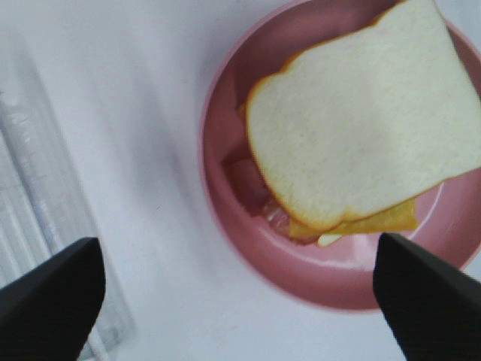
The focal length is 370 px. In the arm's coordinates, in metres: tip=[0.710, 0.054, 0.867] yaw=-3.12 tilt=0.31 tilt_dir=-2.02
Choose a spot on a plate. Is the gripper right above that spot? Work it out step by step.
Plate: at (331, 276)
Going straight down, the gripper lands at: (210, 200)
Gap right in the image ≈ 0.088 m
Gap up in the image ≈ -0.059 m
Image right, in the arm's axes = (cos(yaw), sin(yaw)) = (cos(-3.12), sin(-3.12)) = (-1.000, -0.022)
Image up, in the arm's axes = (-sin(yaw), cos(yaw)) = (0.022, -1.000)
Move = gap right · image right + gap up · image up = 0.088 · (-1.000, -0.022) + (-0.059) · (0.022, -1.000) = (-0.089, 0.057) m
Goal = tip + move = (0.710, 0.054) + (-0.089, 0.057) = (0.621, 0.111) m
Length of the move = √((-0.089)² + 0.057²) = 0.106 m
Lined up (within 0.02 m)? 0.106 ≥ 0.02, so no
